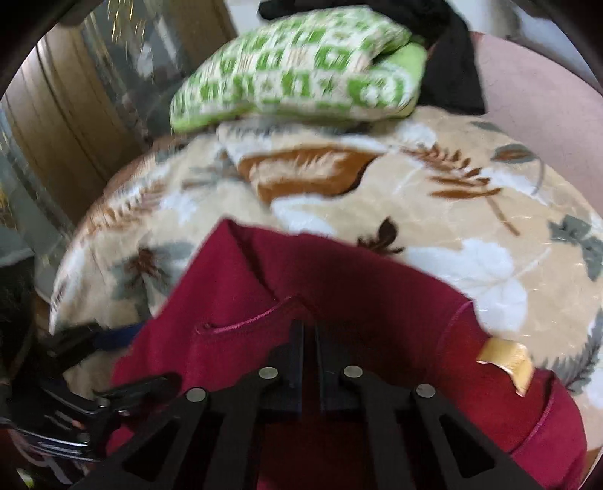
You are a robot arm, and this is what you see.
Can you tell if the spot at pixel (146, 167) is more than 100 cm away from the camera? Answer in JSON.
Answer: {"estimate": false}
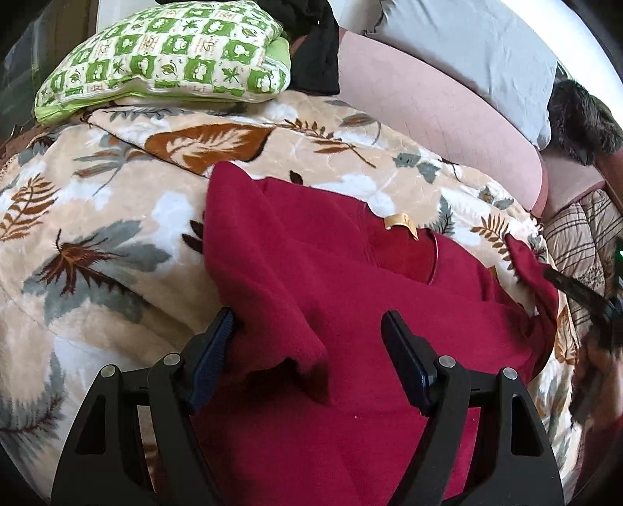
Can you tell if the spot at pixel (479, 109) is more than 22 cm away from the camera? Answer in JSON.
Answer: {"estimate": true}
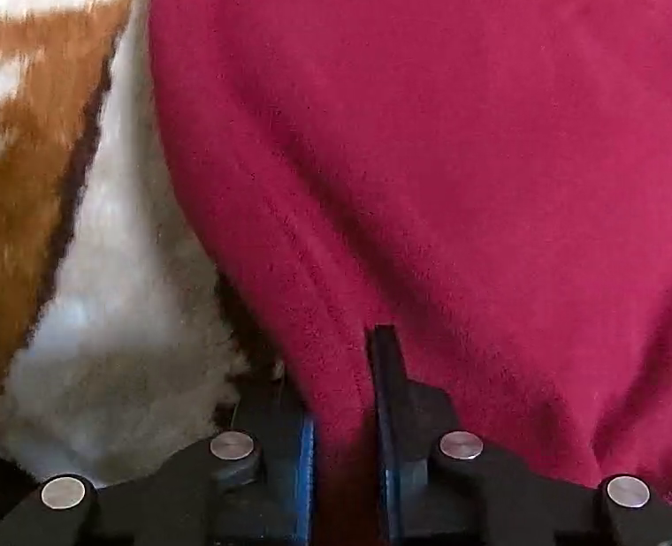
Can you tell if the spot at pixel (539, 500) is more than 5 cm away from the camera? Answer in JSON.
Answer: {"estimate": true}
